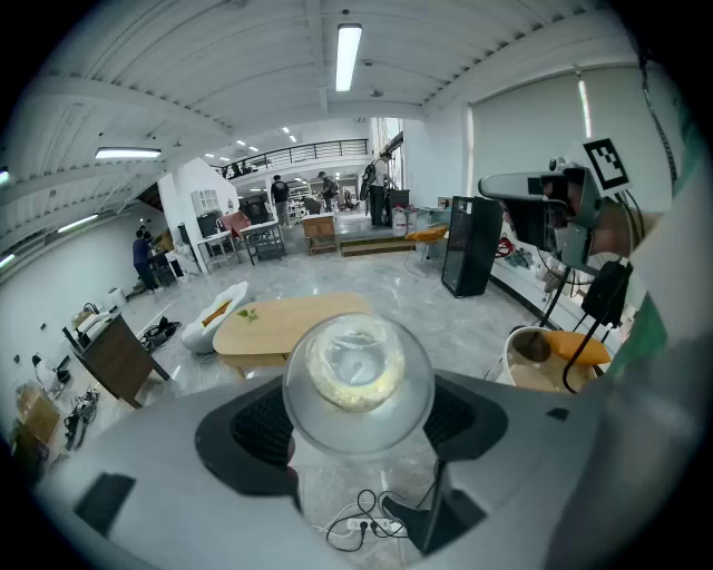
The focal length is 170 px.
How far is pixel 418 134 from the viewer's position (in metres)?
3.154

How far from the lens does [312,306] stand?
110.6 centimetres

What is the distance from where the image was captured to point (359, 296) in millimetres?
1159

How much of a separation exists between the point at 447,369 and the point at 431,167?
390.5 centimetres

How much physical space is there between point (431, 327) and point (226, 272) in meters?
4.187

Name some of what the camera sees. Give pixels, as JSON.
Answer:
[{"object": "container", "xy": [359, 382]}]

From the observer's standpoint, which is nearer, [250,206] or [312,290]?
[312,290]

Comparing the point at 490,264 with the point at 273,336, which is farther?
the point at 490,264

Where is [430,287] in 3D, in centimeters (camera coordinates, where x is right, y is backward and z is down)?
(98.5, -211.3, 3.4)

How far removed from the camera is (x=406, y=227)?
3.605 meters

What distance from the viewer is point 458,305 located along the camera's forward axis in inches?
68.43

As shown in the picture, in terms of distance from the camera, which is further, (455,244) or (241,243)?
(241,243)

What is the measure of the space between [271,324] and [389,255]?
2658 mm

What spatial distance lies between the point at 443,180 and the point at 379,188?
1639 mm

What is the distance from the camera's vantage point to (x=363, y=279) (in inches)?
96.10

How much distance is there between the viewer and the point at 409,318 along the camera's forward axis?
1.652 m

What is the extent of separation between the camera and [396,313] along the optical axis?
1742 millimetres

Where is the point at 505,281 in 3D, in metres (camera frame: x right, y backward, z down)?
(2.033, -1.854, -0.056)
